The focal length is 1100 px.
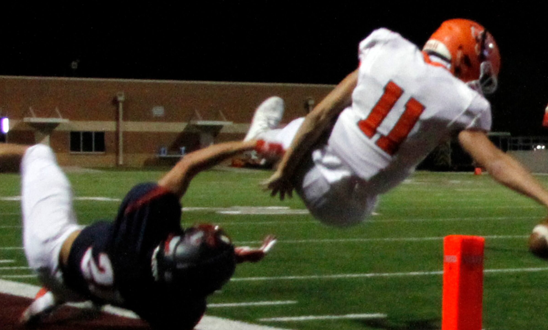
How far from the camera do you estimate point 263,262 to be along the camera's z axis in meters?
9.03

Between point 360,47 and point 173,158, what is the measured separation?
1841 inches

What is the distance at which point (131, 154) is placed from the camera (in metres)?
51.1

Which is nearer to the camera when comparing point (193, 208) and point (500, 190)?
point (193, 208)

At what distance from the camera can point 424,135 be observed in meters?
4.95

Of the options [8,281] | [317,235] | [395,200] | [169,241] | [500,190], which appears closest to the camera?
[169,241]

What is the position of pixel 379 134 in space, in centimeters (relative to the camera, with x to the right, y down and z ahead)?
(48, -14, 502)

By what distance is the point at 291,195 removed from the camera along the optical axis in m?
5.48

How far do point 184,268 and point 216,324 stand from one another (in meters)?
1.58

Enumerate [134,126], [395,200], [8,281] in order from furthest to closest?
[134,126]
[395,200]
[8,281]

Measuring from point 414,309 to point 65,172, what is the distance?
36590 mm

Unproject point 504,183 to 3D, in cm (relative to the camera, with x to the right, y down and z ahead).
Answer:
(94, 8, 451)

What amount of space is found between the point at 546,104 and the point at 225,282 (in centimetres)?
5684

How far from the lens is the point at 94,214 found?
1487 centimetres

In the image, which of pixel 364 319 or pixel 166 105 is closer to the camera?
pixel 364 319

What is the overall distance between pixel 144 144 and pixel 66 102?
412cm

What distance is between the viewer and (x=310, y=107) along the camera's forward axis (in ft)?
167

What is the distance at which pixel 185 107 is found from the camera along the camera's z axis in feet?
169

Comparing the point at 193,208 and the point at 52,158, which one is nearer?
the point at 52,158

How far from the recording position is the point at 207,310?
631 cm

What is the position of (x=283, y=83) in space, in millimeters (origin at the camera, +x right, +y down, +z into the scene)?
(439, -3897, 52868)

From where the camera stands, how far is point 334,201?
17.8ft

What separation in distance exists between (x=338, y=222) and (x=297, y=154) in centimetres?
53
